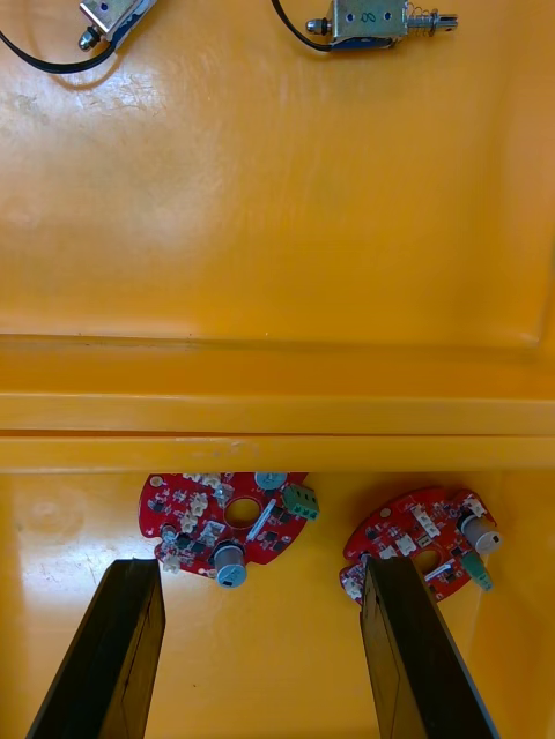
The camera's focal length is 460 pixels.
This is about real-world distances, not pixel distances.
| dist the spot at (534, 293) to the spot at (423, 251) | 6 centimeters |
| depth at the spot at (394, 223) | 22 centimeters |
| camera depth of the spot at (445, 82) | 20 centimeters |
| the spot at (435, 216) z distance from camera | 22 centimeters |
